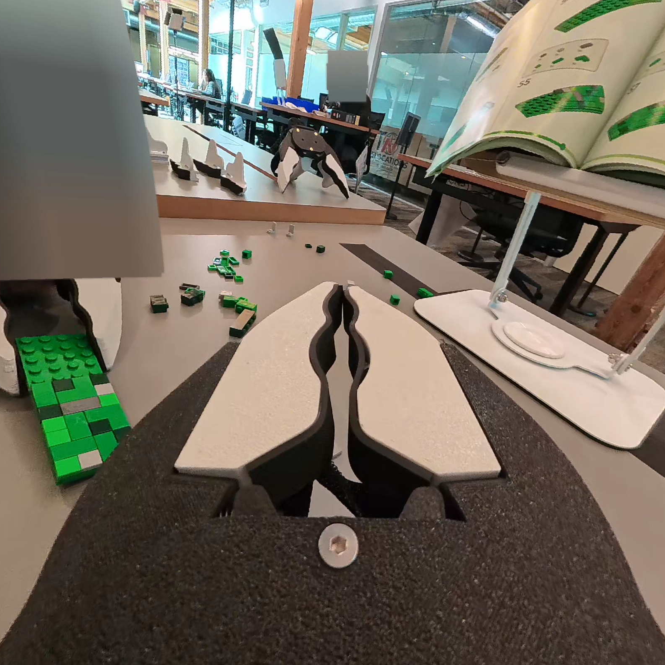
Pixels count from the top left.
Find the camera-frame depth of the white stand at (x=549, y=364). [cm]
31.5cm

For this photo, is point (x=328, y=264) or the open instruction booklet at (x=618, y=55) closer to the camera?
The open instruction booklet at (x=618, y=55)

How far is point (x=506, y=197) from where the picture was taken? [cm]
164.5cm

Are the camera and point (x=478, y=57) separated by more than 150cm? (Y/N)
Y

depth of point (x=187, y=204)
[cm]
46.8cm

